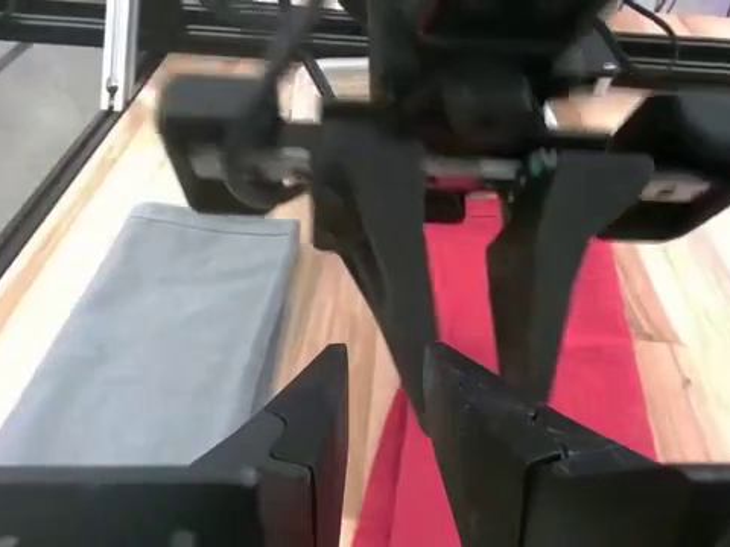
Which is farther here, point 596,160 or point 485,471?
point 596,160

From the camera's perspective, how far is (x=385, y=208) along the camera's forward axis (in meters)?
0.135

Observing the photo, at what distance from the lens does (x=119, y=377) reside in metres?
0.238

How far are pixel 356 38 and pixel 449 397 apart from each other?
0.453 metres

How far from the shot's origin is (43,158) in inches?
64.22

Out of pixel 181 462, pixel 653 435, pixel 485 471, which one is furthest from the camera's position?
pixel 653 435

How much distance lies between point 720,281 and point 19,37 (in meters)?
0.643

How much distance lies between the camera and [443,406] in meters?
0.091

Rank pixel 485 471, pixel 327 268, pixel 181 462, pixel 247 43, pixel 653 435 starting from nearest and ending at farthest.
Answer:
pixel 485 471
pixel 181 462
pixel 653 435
pixel 327 268
pixel 247 43

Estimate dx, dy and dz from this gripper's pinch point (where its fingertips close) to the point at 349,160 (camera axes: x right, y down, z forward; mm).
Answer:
(-9, -50, 26)

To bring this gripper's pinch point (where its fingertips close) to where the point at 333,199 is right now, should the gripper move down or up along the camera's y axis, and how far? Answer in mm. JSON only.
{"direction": "up", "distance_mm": 41}

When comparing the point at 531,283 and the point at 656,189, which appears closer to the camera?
the point at 531,283

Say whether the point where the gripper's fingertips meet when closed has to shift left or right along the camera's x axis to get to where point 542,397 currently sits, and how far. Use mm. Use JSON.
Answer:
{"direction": "right", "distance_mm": 42}

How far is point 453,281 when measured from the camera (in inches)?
11.31

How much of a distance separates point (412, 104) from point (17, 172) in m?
1.875

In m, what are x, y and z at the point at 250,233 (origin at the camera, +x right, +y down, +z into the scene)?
(-0.071, -0.025, 0.302)

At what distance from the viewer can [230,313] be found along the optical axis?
0.268m

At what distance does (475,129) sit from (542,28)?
33 millimetres

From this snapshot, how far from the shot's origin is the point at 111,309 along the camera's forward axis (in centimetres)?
26.3

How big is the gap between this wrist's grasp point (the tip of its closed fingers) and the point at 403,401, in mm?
146

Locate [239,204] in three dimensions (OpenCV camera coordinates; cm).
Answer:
(-4.4, -2.4, 17.0)

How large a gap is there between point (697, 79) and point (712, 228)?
0.203 metres

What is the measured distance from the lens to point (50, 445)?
209mm

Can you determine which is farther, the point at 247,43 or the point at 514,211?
the point at 247,43

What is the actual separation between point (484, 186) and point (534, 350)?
0.061 m

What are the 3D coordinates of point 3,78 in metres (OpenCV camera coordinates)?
(-1.507, -0.816, 1.965)

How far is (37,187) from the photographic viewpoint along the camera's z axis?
1.111 feet
